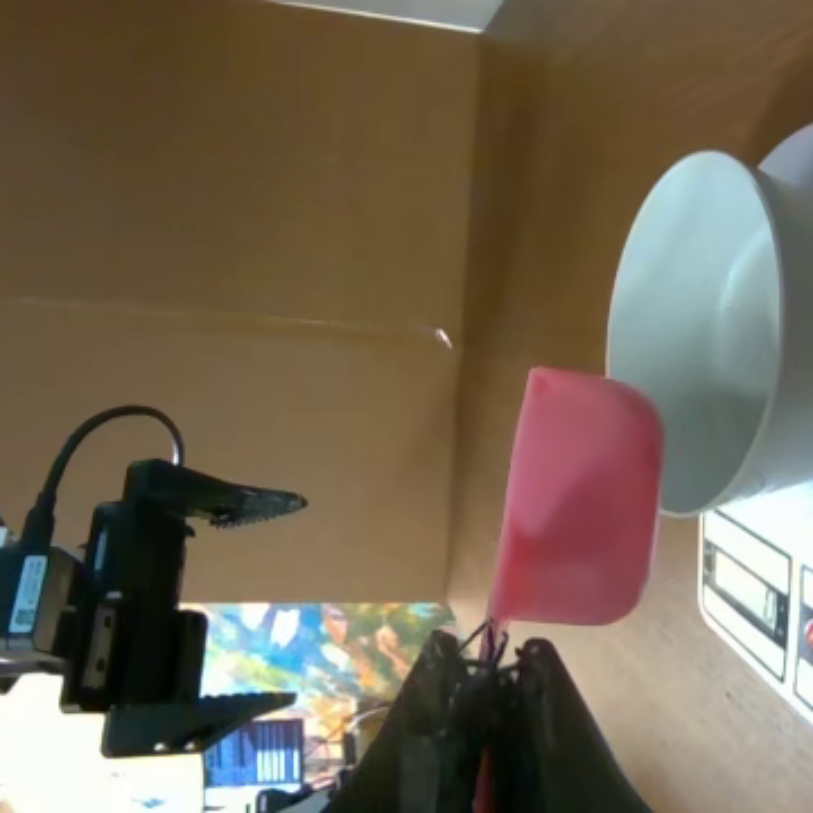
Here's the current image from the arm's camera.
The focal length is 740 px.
- The bowl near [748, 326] or the pink scoop — which is the hand nearer to?
- the pink scoop
